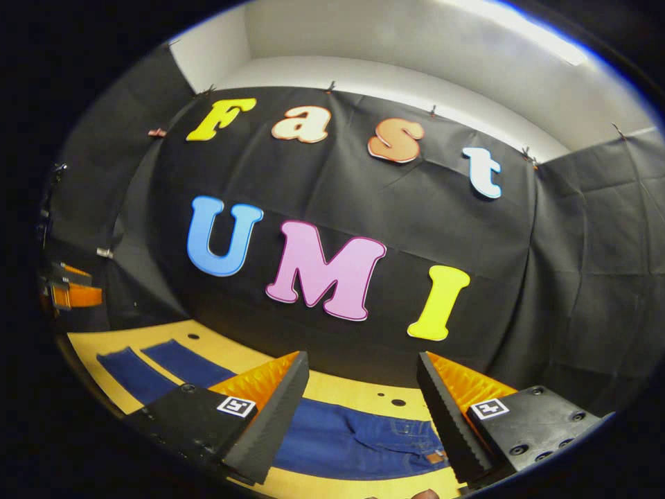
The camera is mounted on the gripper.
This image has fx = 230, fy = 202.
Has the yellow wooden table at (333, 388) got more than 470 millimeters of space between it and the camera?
Yes
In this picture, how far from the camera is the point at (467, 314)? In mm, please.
678 millimeters
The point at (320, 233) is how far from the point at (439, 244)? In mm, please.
415 millimeters
